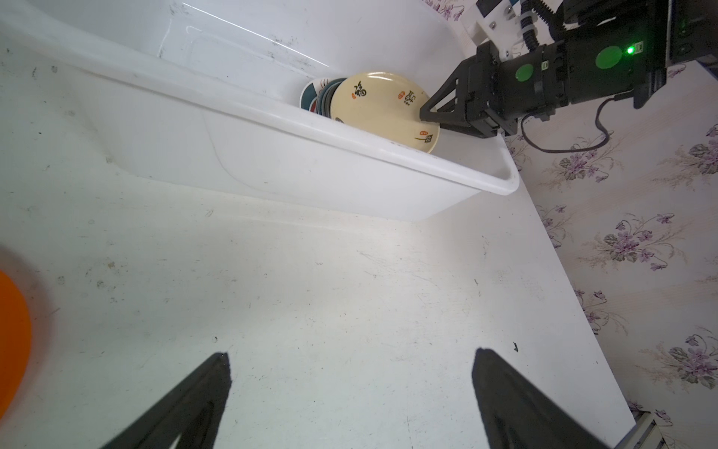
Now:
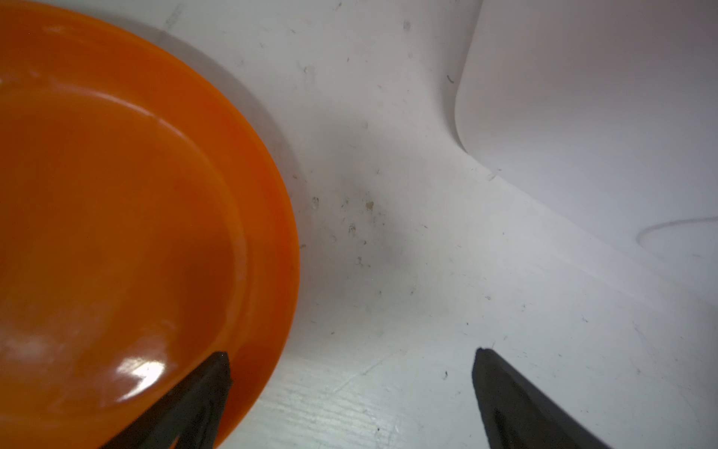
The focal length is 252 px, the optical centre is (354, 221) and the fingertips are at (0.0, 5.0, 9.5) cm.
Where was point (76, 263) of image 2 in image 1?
out of view
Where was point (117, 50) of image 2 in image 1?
out of view
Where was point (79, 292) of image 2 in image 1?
out of view
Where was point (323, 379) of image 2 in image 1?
[104, 384]
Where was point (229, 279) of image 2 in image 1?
out of view
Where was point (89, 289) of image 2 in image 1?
out of view
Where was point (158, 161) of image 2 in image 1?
out of view
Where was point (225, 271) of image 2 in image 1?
out of view
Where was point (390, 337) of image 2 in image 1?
[157, 334]
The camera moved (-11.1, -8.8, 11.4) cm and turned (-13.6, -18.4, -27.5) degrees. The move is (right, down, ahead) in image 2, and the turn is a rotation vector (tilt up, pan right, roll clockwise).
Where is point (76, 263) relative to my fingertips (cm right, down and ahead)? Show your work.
Same point in image 1: out of view, so can't triangulate
Depth ≈ 8.5 cm
Right of the camera = (x − centre x) × depth ÷ focal length = (76 − 354) × 8.5 ÷ 252 = -9.4 cm
Down from the camera = (y − centre y) × depth ÷ focal length = (263 − 221) × 8.5 ÷ 252 = 1.4 cm
Offset = (right, down, depth) − fingertips = (-9.4, 1.4, 8.5) − (0.0, 5.0, 9.5) = (-9.4, -3.6, -1.0) cm
Is that point where the fingertips would close? no
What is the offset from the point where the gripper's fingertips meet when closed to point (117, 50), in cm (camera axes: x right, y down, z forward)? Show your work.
Same point in image 1: out of view, so can't triangulate
Depth ≈ 8.0 cm
Right of the camera ≈ -7.6 cm
Down from the camera ≈ -5.1 cm
Offset = (right, down, depth) − fingertips = (-7.6, -5.1, 8.0) − (0.0, 5.0, 9.5) = (-7.6, -10.1, -1.5) cm
Is that point where the fingertips would close? no
